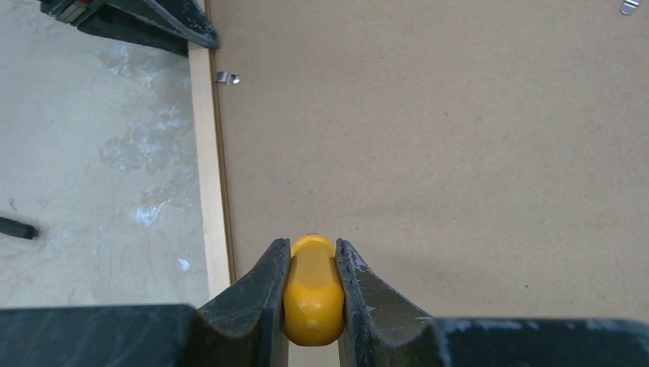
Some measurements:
Query: Where along the depth axis is the point at [530, 219], counting from the camera?
Result: roughly 24.7 cm
Query: How far from the point at [511, 59] is the point at [519, 73]?
Result: roughly 1.1 cm
Query: In this picture, how far from the camera is the point at [511, 59]?
Result: roughly 26.6 cm
